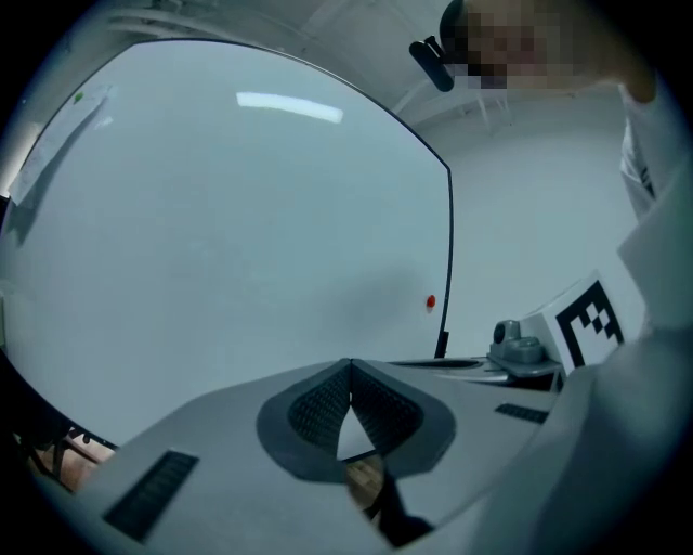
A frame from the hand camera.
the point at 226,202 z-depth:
7in
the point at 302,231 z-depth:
9in
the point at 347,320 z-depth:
10in
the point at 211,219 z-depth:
6in
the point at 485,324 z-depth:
33in
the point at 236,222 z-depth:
7in
